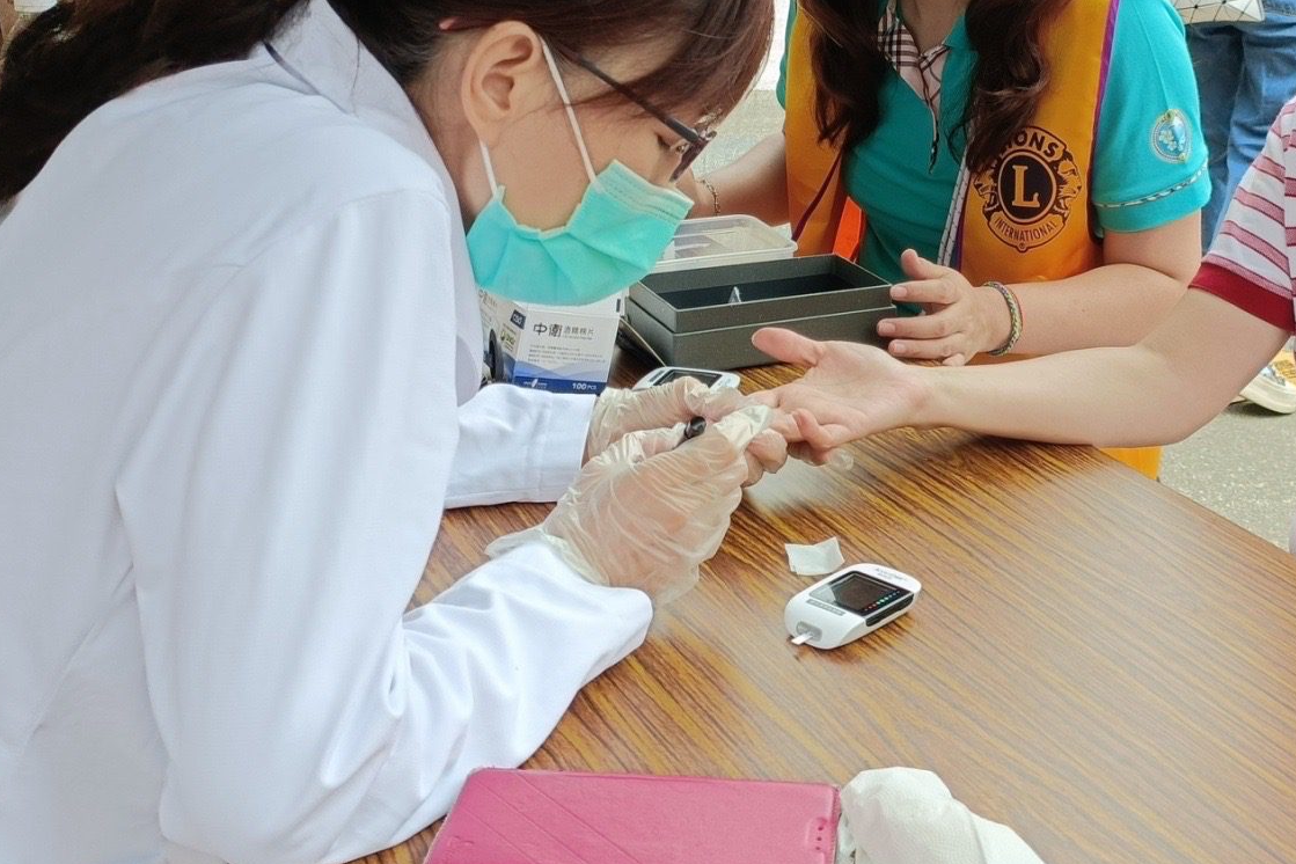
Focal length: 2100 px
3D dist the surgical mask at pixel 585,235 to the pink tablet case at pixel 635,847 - 339 mm.
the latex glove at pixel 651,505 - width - 86 mm.
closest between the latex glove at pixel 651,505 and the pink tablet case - The pink tablet case.
